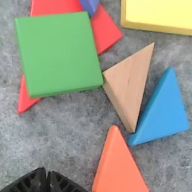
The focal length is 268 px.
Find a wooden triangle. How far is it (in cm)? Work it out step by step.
Position in the image: (132, 80)
Opposite edges: (104, 79), (144, 88)
Apparent span = sqrt((144 - 104)^2 + (88 - 79)^2) = 41 px
Real span: about 2.2 cm
Depth = focal length * real span / apparent span = 268 * 2.2 / 41 = 14.4 cm
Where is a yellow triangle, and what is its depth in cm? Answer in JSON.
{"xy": [171, 12], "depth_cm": 14.5}
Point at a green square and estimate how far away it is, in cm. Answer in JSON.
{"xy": [58, 50], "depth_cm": 12.3}
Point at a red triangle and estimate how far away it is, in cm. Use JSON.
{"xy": [99, 24], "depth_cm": 13.7}
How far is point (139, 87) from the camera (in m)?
0.14
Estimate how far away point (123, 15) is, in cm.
14.3
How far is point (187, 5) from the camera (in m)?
0.15
